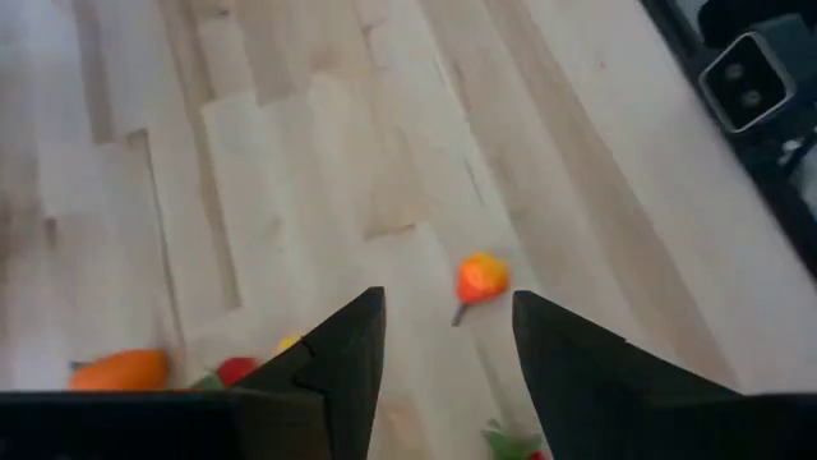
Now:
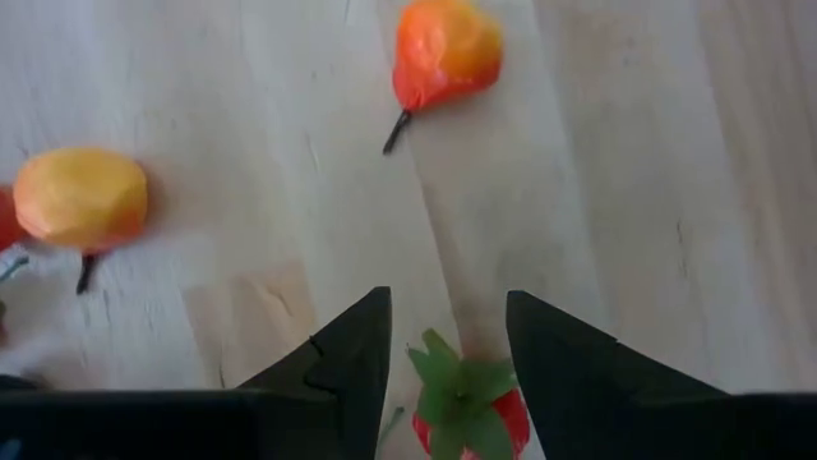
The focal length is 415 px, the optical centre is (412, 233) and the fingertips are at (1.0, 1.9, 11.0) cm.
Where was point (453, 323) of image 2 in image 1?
[502, 419]
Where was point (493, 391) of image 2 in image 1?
[529, 451]
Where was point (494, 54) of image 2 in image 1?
[504, 278]
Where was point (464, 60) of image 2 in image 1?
[491, 282]
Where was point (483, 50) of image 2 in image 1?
[499, 277]
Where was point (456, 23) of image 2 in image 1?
[486, 266]
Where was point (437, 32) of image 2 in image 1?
[477, 270]
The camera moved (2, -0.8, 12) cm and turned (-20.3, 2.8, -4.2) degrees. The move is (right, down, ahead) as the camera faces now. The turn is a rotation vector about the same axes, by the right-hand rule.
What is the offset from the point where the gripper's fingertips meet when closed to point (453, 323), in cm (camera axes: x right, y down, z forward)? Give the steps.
Same point in image 1: (502, 419)
Lens distortion: small
Without the rotation = (502, 419) rotated by (20.3, -2.8, 4.2) degrees = (467, 265)
Shift in y = 265 - 323 = -58 px
Pixels from centre = 265 - 233 = 32 px
Depth = (focal length · move down - pixels from centre · move ahead) / shift = (415 · (-0.8) - 32 · 12) / (-58) = (-332 - 384) / (-58) = -716 / (-58) = 12.3 cm
Right of the camera = (x - centre x) · depth / focal length = (453 - 412) · 12.3 / 415 = 1.2 cm
Down from the camera = (y - centre y) · depth / focal length = (323 - 233) · 12.3 / 415 = 2.7 cm
From the fingertips = (right, down, depth) - fingertips = (1.2, 2.7, 12.3) - (1.0, 1.9, 11.0) = (0.2, 0.8, 1.3) cm
Between the fingers? maybe
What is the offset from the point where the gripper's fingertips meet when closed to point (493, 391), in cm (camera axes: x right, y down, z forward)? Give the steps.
Same point in image 1: (529, 451)
Lens distortion: small
Without the rotation = (529, 451) rotated by (20.3, -2.8, 4.2) degrees = (487, 292)
Shift in y = 292 - 391 = -99 px
Pixels from centre = 292 - 233 = 59 px
Depth = (focal length · move down - pixels from centre · move ahead) / shift = (415 · (-0.8) - 59 · 12) / (-99) = (-332 - 708) / (-99) = -1040 / (-99) = 10.5 cm
Right of the camera = (x - centre x) · depth / focal length = (493 - 412) · 10.5 / 415 = 2.0 cm
Down from the camera = (y - centre y) · depth / focal length = (391 - 233) · 10.5 / 415 = 4.0 cm
From the fingertips = (right, down, depth) - fingertips = (2.0, 4.0, 10.5) - (1.0, 1.9, 11.0) = (1.0, 2.1, -0.5) cm
Between the fingers? no
